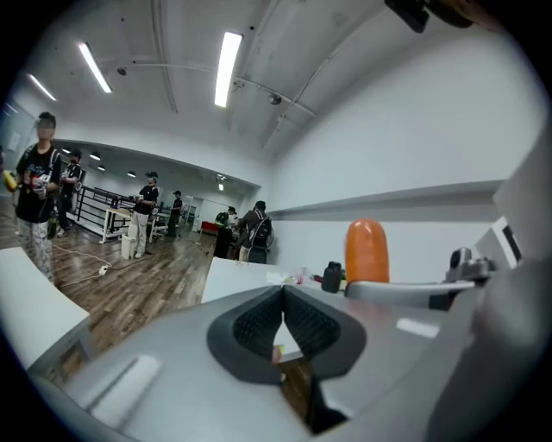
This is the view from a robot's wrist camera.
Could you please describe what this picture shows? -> A wide-angle view from a gripper shows its dark jaws in front of a rounded orange object on a white surface, with several people standing in a large room behind.
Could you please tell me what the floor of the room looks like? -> Brown, wood-look planks.
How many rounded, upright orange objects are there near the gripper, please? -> There is one rounded orange object.
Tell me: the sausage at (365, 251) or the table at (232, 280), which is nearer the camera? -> The sausage is nearer.
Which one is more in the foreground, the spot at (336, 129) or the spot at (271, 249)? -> The spot at (336, 129) is the nearer one.
